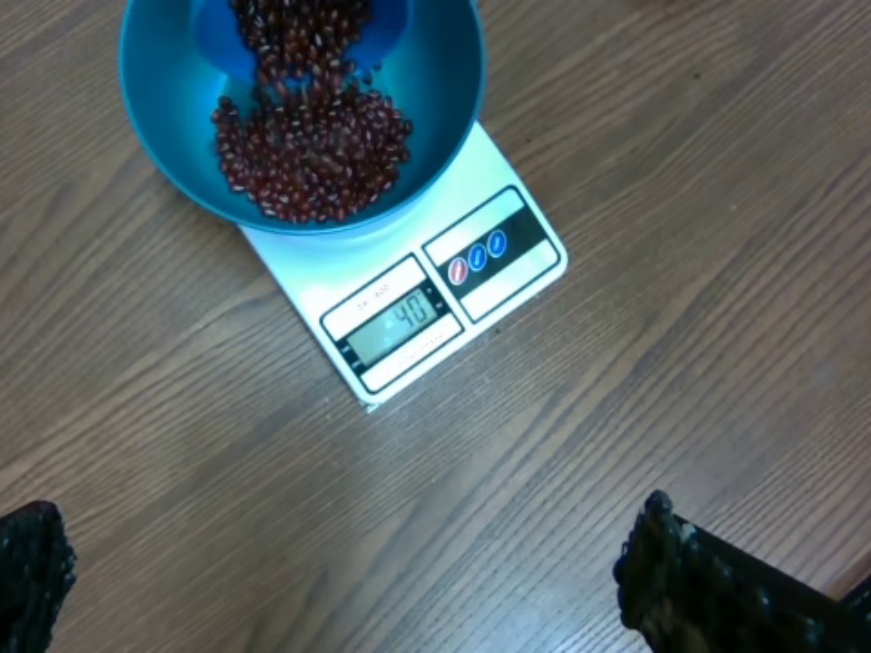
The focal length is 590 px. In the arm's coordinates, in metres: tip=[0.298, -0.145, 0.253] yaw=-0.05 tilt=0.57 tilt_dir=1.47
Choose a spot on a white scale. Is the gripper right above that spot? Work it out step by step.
White scale: at (401, 287)
Spot straight below the gripper: (340, 433)
Offset right in the picture ≈ 0.034 m
Offset up in the picture ≈ 0.086 m
Picture right, in the arm's axes = (cos(yaw), sin(yaw)) = (cos(-0.05), sin(-0.05)) = (0.999, -0.050)
Picture up, in the arm's axes = (-sin(yaw), cos(yaw)) = (0.050, 0.999)
Move = offset right * picture right + offset up * picture up = 0.034 * (0.999, -0.050) + 0.086 * (0.050, 0.999) = (0.038, 0.084) m
Goal = tip + move = (0.298, -0.145) + (0.038, 0.084) = (0.336, -0.061) m
Distance to move = sqrt(0.038^2 + 0.084^2) = 0.092 m
Lined up (within 0.02 m)? 0.092 >= 0.02, so no
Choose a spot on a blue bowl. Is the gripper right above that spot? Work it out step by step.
Blue bowl: at (430, 78)
Spot straight below the gripper: (340, 433)
Offset right in the picture ≈ 0.045 m
Offset up in the picture ≈ 0.196 m
Picture right, in the arm's axes = (cos(yaw), sin(yaw)) = (cos(-0.05), sin(-0.05)) = (0.999, -0.050)
Picture up, in the arm's axes = (-sin(yaw), cos(yaw)) = (0.050, 0.999)
Move = offset right * picture right + offset up * picture up = 0.045 * (0.999, -0.050) + 0.196 * (0.050, 0.999) = (0.055, 0.194) m
Goal = tip + move = (0.298, -0.145) + (0.055, 0.194) = (0.353, 0.049) m
Distance to move = sqrt(0.055^2 + 0.194^2) = 0.202 m
Lined up (within 0.02 m)? 0.202 >= 0.02, so no
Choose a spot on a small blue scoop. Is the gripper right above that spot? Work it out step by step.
Small blue scoop: at (216, 26)
Spot straight below the gripper: (340, 433)
Offset right in the picture ≈ -0.072 m
Offset up in the picture ≈ 0.223 m
Picture right, in the arm's axes = (cos(yaw), sin(yaw)) = (cos(-0.05), sin(-0.05)) = (0.999, -0.050)
Picture up, in the arm's axes = (-sin(yaw), cos(yaw)) = (0.050, 0.999)
Move = offset right * picture right + offset up * picture up = -0.072 * (0.999, -0.050) + 0.223 * (0.050, 0.999) = (-0.061, 0.226) m
Goal = tip + move = (0.298, -0.145) + (-0.061, 0.226) = (0.237, 0.081) m
Distance to move = sqrt((-0.061)^2 + 0.226^2) = 0.234 m
Lined up (within 0.02 m)? 0.234 >= 0.02, so no
